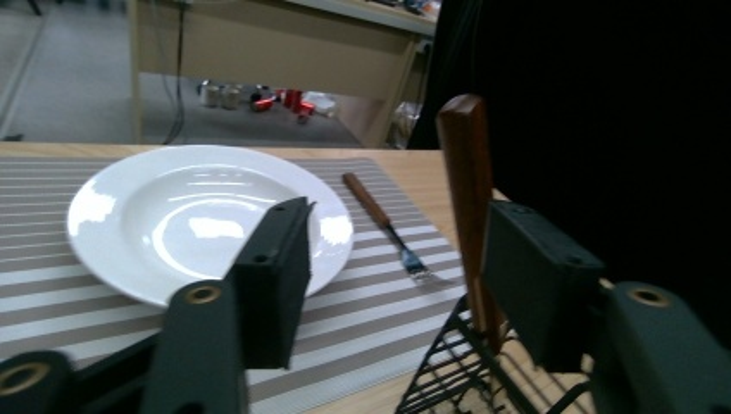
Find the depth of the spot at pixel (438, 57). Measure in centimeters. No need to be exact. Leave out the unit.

151

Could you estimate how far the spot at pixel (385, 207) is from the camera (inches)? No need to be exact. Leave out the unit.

17

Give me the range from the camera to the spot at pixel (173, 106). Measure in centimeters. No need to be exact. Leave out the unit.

198

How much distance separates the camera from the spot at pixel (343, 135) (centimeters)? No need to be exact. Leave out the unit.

231

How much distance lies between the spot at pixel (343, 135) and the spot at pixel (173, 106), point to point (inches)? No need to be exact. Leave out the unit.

38

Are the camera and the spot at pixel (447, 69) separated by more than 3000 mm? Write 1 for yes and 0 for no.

0

